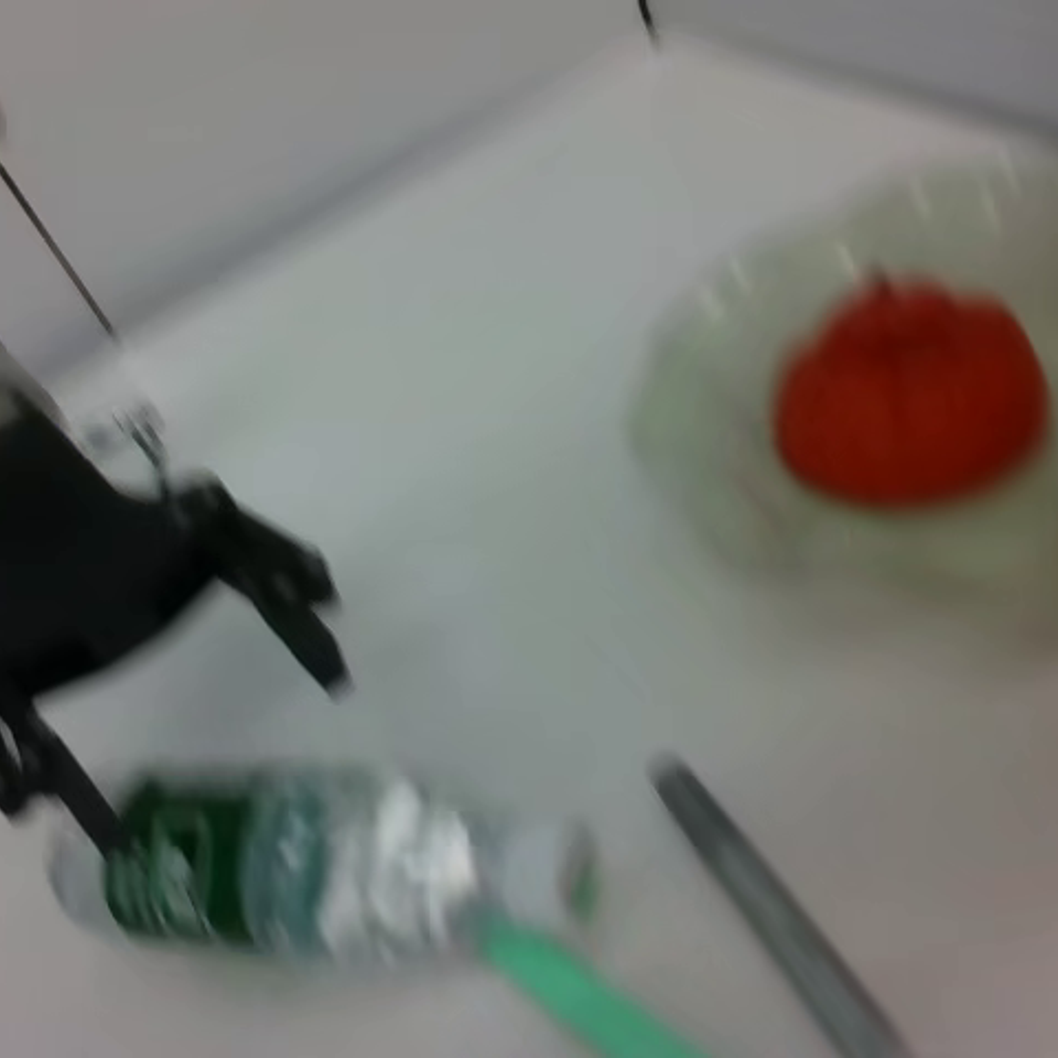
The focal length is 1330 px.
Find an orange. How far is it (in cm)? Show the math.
Position in the image: (911, 391)
Opposite edges: (900, 507), (924, 279)
Apparent size = sqrt((924 - 900)**2 + (507 - 279)**2) = 229 px
Physical size ~ 7.6 cm
Depth = focal length * physical size / apparent size = 1330 * 7.6 / 229 = 44.1 cm
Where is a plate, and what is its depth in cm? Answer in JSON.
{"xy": [717, 419], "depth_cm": 49.6}
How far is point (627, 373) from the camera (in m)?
0.602
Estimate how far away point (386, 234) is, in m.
0.811
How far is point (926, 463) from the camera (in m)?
0.442
